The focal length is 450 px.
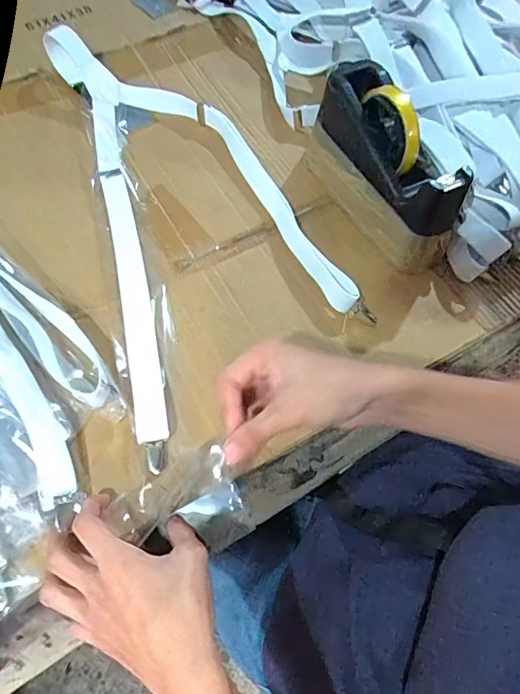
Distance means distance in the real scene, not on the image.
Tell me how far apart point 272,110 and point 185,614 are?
0.54 metres

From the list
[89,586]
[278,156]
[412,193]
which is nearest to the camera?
[89,586]

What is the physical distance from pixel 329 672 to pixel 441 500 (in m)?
0.17

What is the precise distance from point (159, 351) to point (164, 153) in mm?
264

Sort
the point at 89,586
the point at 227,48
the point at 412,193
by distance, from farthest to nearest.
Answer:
the point at 227,48 > the point at 412,193 > the point at 89,586

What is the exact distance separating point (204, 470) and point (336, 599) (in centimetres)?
15.6

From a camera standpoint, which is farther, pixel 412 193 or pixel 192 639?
pixel 412 193

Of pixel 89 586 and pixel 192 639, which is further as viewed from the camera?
pixel 89 586

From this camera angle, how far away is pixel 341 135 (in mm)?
470

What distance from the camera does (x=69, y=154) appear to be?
541 mm

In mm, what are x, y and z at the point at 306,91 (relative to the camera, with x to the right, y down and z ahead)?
(62, -341, 605)

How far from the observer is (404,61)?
547 mm

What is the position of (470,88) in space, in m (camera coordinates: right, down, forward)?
(0.238, -0.292, 0.513)

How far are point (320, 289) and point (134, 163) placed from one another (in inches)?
10.71

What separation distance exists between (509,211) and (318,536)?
0.38m

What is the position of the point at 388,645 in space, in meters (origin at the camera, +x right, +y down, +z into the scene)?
(0.096, 0.223, 0.339)

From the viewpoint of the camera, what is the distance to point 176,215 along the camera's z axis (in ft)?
1.66

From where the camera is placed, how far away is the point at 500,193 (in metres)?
0.47

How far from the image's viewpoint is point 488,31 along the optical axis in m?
0.57

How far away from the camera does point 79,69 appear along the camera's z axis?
0.54 metres

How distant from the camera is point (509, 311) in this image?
47.6cm

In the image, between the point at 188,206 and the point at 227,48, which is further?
the point at 227,48

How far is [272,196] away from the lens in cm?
49.8
